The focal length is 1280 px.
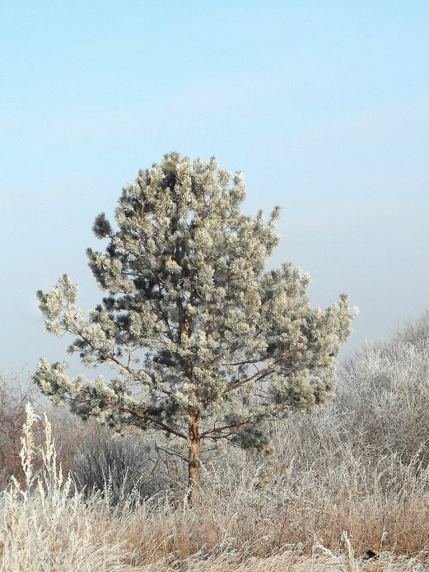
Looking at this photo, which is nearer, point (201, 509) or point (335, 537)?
point (335, 537)

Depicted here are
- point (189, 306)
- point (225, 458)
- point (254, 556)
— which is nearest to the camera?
point (254, 556)

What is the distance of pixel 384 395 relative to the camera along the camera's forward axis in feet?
79.8

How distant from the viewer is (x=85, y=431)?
3452 cm

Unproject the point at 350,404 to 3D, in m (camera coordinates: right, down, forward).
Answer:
(2.78, 2.42, 26.13)

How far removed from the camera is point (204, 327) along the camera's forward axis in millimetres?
17529

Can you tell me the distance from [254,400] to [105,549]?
26.6 feet

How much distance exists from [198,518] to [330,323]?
15.3ft

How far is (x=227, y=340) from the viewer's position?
53.9 ft

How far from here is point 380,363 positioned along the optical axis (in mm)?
28128

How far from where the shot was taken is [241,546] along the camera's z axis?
11.2 metres

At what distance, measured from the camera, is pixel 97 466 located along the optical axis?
23.4 metres

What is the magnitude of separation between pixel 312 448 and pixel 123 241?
27.7 feet

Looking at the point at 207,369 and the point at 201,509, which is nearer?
the point at 201,509

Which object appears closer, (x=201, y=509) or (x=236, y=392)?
(x=201, y=509)

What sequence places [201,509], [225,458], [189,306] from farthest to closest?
[225,458]
[189,306]
[201,509]

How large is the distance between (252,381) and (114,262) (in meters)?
2.52

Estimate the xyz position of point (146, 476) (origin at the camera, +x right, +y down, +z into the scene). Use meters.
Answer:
(-1.14, 3.21, 21.60)

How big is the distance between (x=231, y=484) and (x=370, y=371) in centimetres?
835

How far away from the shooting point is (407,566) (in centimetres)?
980

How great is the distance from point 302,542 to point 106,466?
1252cm

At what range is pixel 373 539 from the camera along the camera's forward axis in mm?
12269

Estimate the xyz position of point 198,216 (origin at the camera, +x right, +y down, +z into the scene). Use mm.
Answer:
(-216, -917, 16770)
